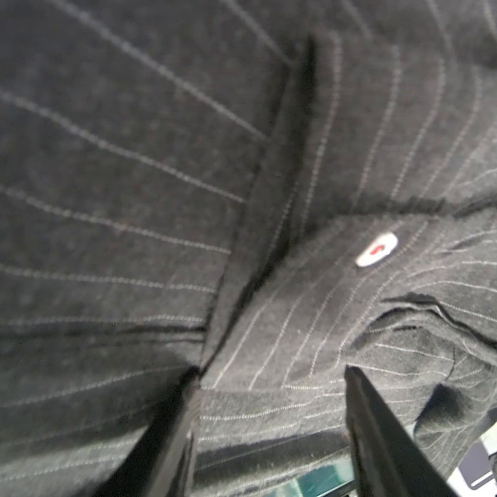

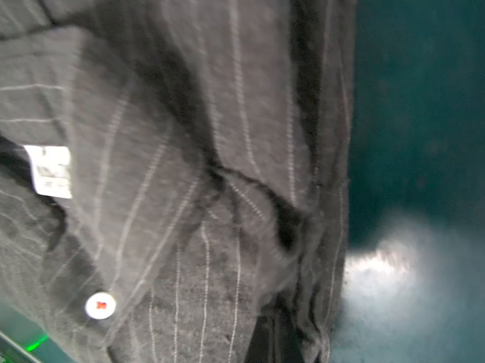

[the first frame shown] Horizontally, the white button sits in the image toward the right.
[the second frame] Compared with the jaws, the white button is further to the left in the image.
